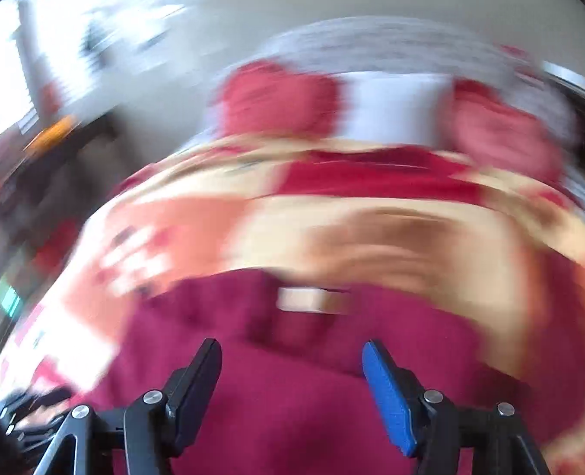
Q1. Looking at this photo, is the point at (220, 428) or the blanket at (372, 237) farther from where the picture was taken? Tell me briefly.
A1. The blanket at (372, 237) lies farther out.

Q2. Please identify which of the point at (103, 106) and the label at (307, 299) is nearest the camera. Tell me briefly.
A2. The label at (307, 299).

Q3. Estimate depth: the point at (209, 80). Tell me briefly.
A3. That's 115.7 cm.

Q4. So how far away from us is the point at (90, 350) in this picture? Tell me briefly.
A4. The camera is 25.1 cm from the point at (90, 350).

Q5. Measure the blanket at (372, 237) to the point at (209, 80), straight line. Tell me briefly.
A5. That's roughly 132.0 cm.

